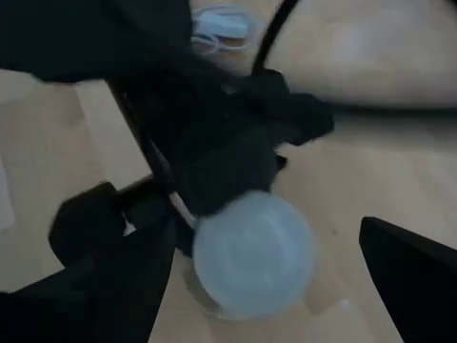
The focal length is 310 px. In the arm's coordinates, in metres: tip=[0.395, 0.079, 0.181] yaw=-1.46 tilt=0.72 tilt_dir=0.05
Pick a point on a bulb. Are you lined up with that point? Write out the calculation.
Bulb: pixel (254, 252)
Going straight down, the gripper lands at: (237, 265)
Error right in the image ~ -0.001 m
Error up in the image ~ -0.006 m (measured parallel to the ground, though from here the point appears above the landing spot)
Image right, in the arm's axes = (cos(yaw), sin(yaw)) = (cos(-1.46), sin(-1.46)) = (0.111, -0.994)
Image up, in the arm's axes = (-sin(yaw), cos(yaw)) = (0.994, 0.111)
Move = error right * image right + error up * image up = -0.001 * (0.111, -0.994) + (-0.006) * (0.994, 0.111) = (-0.006, 0.000) m
Target = tip + move = (0.395, 0.079) + (-0.006, 0.000) = (0.389, 0.079) m
Distance to move = sqrt((-0.006)**2 + 0.000**2) = 0.006 m
Lined up (within 0.02 m)? 0.006 < 0.02, so yes
